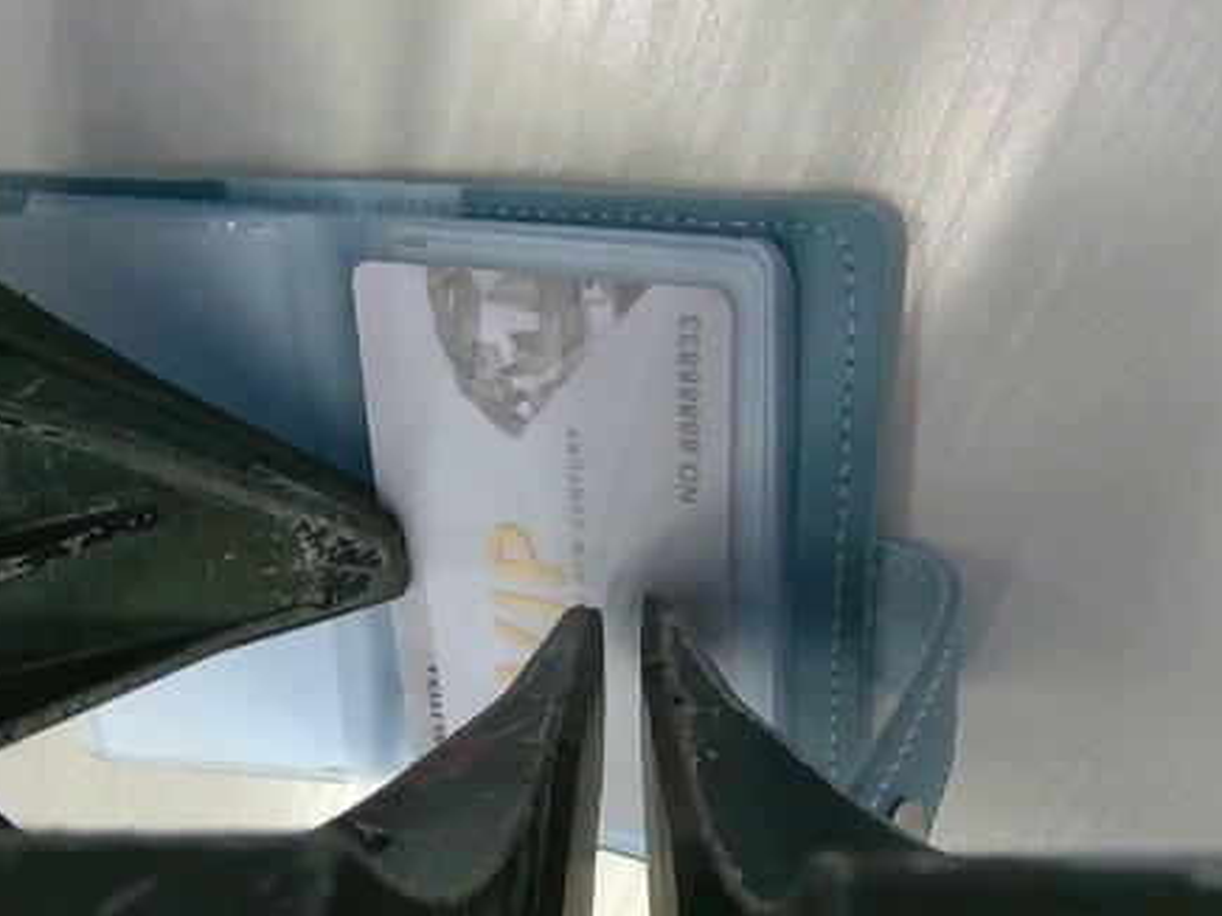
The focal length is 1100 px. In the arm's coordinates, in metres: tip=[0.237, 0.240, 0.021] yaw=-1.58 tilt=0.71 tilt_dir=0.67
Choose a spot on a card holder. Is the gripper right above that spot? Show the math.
Card holder: pixel (181, 271)
Going straight down, the gripper lands at: (653, 602)
Gap right in the image: about -0.076 m
Gap up in the image: about 0.042 m
Image right, in the arm's axes = (cos(yaw), sin(yaw)) = (cos(-1.58), sin(-1.58)) = (-0.009, -1.000)
Image up, in the arm's axes = (-sin(yaw), cos(yaw)) = (1.000, -0.009)
Move = gap right * image right + gap up * image up = -0.076 * (-0.009, -1.000) + 0.042 * (1.000, -0.009) = (0.043, 0.076) m
Goal = tip + move = (0.237, 0.240) + (0.043, 0.076) = (0.280, 0.316) m
Length of the move = sqrt(0.043^2 + 0.076^2) = 0.087 m
Lined up (within 0.02 m)? 0.087 >= 0.02, so no
